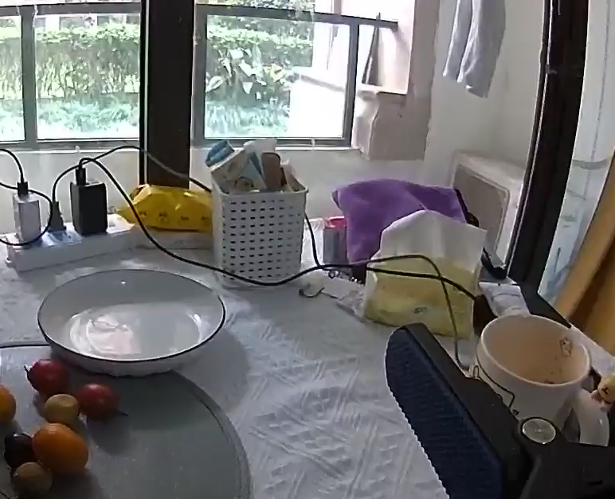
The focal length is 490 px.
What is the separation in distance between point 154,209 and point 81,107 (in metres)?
1.591

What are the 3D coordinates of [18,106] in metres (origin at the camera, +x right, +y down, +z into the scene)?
(-1.227, -0.606, 1.773)

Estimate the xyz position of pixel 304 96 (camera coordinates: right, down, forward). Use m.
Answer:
(0.001, -0.734, 2.300)

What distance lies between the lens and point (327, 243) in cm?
63.3

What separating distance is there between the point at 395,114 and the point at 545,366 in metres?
2.073

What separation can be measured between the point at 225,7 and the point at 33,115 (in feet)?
3.233

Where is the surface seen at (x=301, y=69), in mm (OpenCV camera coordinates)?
(-8, -850, 2231)

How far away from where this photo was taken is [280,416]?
0.383m

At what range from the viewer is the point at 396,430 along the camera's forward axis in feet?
1.229

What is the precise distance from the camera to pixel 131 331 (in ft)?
1.472

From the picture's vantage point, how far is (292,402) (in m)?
0.400

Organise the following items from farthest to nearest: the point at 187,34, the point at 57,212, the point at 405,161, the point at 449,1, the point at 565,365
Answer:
the point at 405,161
the point at 449,1
the point at 187,34
the point at 57,212
the point at 565,365

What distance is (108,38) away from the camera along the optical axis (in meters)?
1.785

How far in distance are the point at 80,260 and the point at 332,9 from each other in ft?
6.146

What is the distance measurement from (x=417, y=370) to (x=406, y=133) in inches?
93.86

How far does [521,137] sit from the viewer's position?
2.299m

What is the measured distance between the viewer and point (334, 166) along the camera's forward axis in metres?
2.303

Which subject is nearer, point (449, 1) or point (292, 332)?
point (292, 332)

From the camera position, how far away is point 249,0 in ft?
6.318

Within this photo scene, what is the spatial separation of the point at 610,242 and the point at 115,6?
6.264ft

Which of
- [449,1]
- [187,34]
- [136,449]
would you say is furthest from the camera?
[449,1]

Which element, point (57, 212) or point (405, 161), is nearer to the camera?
point (57, 212)
